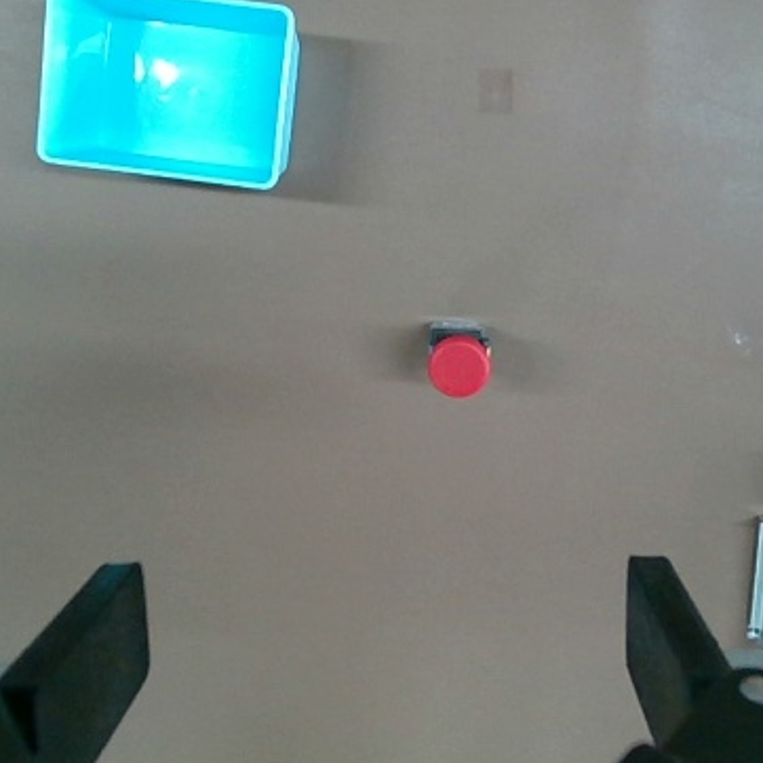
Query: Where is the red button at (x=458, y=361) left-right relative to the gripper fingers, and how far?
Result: Roughly 0.019 m right for the red button at (x=458, y=361).
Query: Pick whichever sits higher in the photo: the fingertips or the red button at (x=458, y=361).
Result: The red button at (x=458, y=361) is higher in the photo.
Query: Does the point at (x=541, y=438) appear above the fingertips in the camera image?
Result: Yes.
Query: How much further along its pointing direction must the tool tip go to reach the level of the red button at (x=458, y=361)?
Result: 0.348 m.
